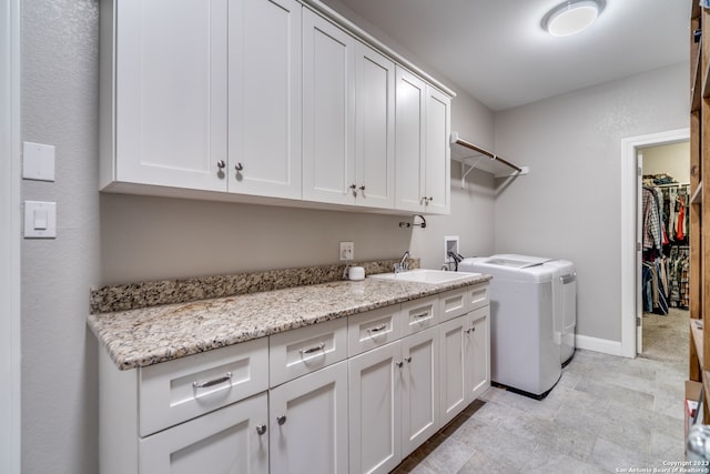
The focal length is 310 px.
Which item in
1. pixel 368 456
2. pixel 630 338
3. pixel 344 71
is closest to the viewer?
pixel 368 456

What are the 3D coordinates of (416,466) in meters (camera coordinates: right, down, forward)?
(0.31, 1.14, 1.56)

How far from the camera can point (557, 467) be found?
1.56 meters

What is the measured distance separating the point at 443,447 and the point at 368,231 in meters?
1.33

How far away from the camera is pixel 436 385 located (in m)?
1.63

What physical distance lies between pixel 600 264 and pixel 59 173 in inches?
153

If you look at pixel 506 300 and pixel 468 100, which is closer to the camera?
pixel 506 300

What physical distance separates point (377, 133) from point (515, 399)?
2049 millimetres

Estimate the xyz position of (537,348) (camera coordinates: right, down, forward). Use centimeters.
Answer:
(127, 77, 219)

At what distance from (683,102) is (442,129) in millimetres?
2141

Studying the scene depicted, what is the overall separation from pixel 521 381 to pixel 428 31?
102 inches

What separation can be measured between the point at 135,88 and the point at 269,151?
46 centimetres

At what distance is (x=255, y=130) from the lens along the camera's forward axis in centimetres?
123

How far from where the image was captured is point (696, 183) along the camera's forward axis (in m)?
1.33

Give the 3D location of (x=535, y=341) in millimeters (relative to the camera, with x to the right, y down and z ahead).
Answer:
(1257, 727, 2188)

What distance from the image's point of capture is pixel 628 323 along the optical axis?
2.86 m

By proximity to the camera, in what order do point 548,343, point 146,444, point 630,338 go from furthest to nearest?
point 630,338 > point 548,343 > point 146,444

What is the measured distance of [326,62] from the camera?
1477mm

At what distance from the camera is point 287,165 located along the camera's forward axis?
1.33 meters

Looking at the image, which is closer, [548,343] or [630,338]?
[548,343]

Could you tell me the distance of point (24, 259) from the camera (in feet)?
3.26

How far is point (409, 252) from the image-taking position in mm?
2500

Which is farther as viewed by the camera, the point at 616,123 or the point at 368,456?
the point at 616,123
